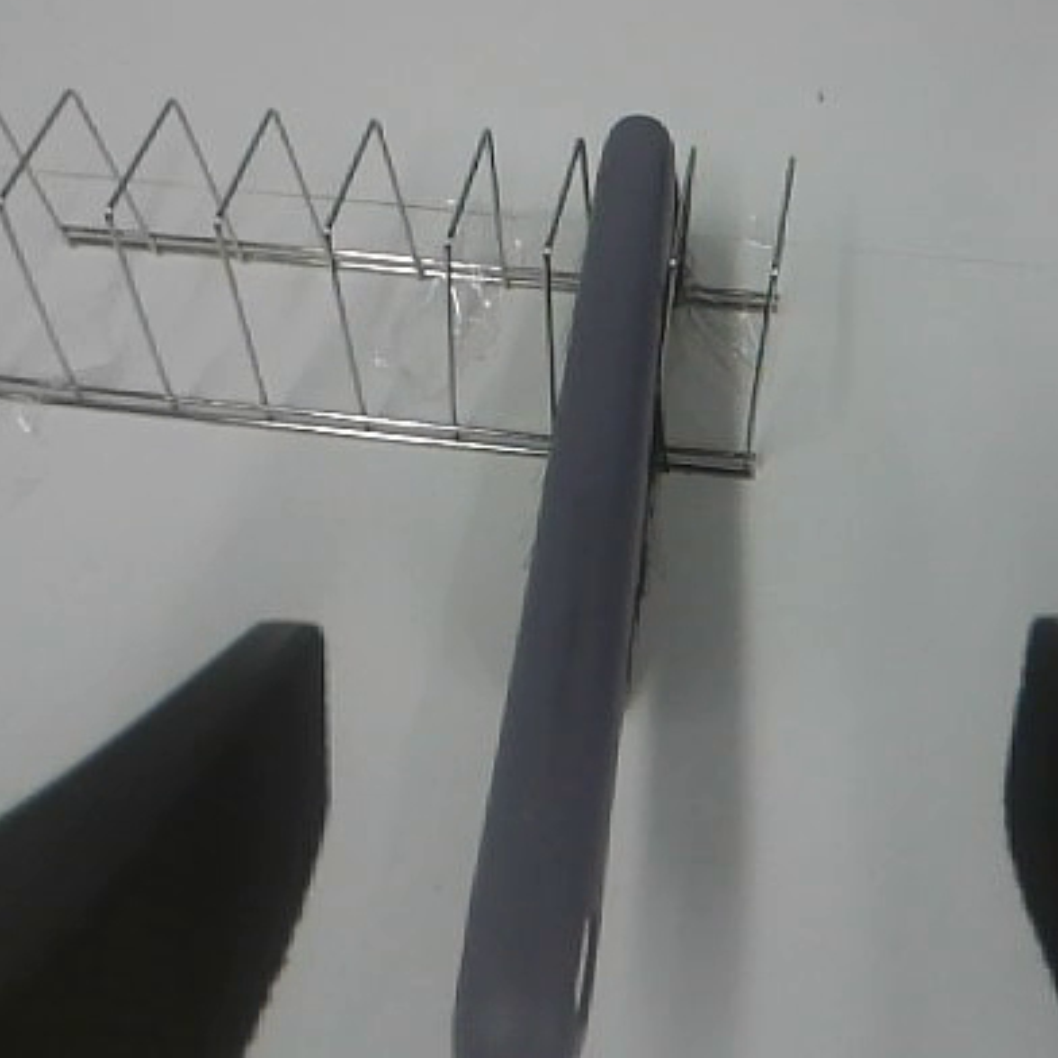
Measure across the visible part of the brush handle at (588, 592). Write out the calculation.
Real span ≈ 3.0 cm
Edges: (528, 583), (637, 600)
Span in the image = √((637 - 528)² + (600 - 583)²) = 110 px
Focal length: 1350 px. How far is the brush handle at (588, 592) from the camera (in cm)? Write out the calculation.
Depth = focal length · real span / span in the image = 1350 · 3.0 / 110 = 36.8 cm
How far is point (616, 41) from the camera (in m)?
0.670
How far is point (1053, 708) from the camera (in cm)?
10.9
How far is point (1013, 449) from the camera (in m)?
0.526
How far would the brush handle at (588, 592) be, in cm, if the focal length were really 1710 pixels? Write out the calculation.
Depth = focal length · real span / span in the image = 1710 · 3.0 / 110 = 46.6 cm
